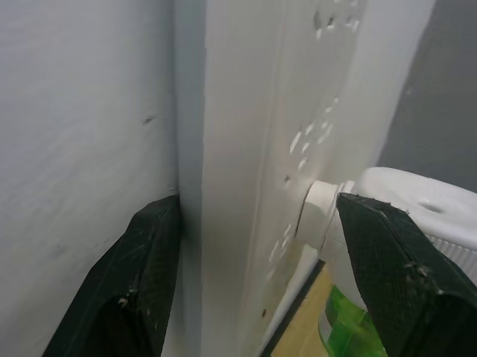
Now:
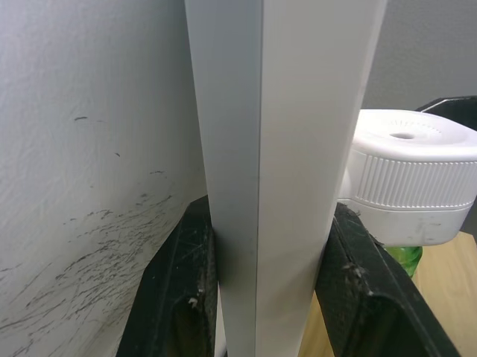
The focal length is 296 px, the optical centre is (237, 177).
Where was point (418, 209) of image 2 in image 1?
out of view
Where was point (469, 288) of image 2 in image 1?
out of view
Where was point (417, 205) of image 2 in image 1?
out of view
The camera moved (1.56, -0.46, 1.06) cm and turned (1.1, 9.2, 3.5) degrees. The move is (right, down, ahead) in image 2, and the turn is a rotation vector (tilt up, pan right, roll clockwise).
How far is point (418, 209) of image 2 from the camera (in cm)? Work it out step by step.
Same point in image 1: out of view, so can't triangulate
Depth by eye ≈ 8.8 cm
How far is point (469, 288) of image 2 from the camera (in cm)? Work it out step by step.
Same point in image 1: out of view, so can't triangulate
Depth by eye ≈ 41.7 cm
